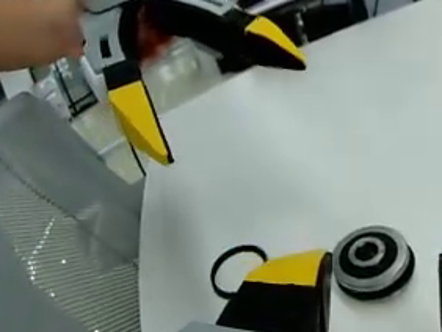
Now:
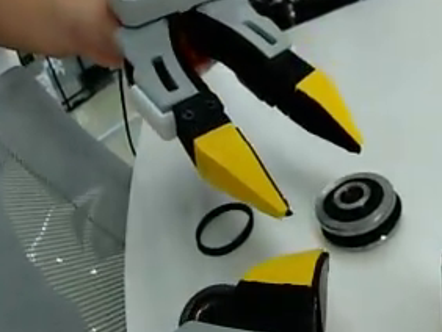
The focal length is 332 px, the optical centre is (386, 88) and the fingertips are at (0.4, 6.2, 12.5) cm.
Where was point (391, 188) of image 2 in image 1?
[404, 242]
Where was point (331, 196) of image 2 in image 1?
[346, 251]
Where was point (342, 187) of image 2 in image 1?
[356, 241]
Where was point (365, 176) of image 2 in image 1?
[379, 230]
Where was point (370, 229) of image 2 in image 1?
[385, 286]
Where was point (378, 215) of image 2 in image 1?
[392, 272]
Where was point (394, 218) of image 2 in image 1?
[407, 274]
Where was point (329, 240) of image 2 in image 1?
[345, 292]
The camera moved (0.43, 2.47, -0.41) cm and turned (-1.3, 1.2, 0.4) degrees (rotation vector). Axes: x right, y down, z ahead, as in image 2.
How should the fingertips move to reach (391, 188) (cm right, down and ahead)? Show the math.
Match in image 1: (404, 242)
Lens distortion: too large to triangulate
Depth ≈ 16.2 cm
Right of the camera ≈ 0.2 cm
Down from the camera ≈ 5.1 cm
Offset = (right, down, depth) − fingertips = (0.2, 5.1, 16.2) − (0.4, 6.2, 12.5) = (-0.2, -1.1, 3.7) cm
Between the fingers? no
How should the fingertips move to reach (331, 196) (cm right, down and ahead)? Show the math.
Match in image 1: (346, 251)
Lens distortion: too large to triangulate
Depth ≈ 16.5 cm
Right of the camera ≈ -2.9 cm
Down from the camera ≈ 5.7 cm
Offset = (right, down, depth) − fingertips = (-2.9, 5.7, 16.5) − (0.4, 6.2, 12.5) = (-3.3, -0.5, 4.0) cm
Between the fingers? no
